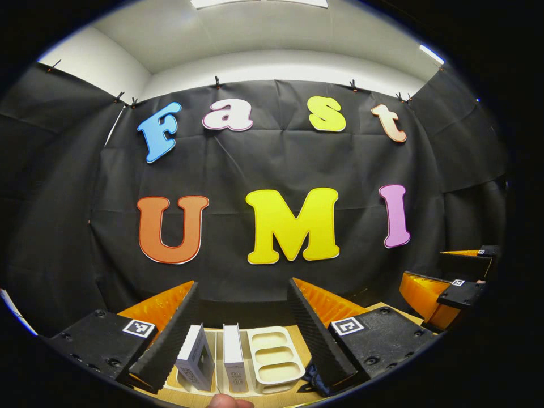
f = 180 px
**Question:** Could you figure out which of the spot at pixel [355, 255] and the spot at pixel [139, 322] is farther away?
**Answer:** The spot at pixel [355, 255], it's more distant.

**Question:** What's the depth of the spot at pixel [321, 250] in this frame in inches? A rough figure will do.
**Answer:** Looks like 23 inches.

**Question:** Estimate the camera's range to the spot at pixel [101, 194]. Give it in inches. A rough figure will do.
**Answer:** It's 19 inches away.

